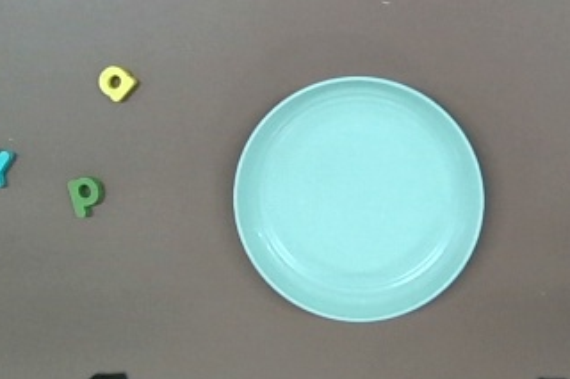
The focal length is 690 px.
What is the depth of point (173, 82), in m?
0.563
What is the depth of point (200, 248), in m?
0.581
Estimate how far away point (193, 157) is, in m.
0.571
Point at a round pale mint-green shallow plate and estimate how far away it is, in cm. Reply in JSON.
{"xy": [357, 189], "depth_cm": 56.7}
